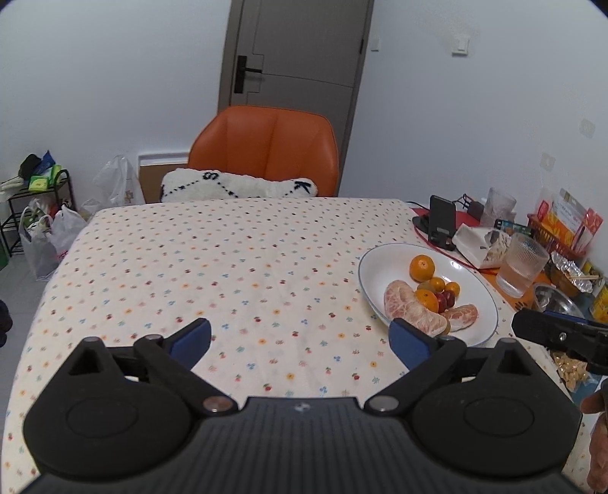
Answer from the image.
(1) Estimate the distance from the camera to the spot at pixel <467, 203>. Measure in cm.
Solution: 75.0
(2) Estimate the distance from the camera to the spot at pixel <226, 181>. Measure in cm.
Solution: 77.9
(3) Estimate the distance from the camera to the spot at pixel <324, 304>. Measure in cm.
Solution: 34.2
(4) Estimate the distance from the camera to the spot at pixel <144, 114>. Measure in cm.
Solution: 131.6
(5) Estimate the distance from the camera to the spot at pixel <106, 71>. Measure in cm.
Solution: 106.5
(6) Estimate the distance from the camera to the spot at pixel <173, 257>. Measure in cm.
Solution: 37.4
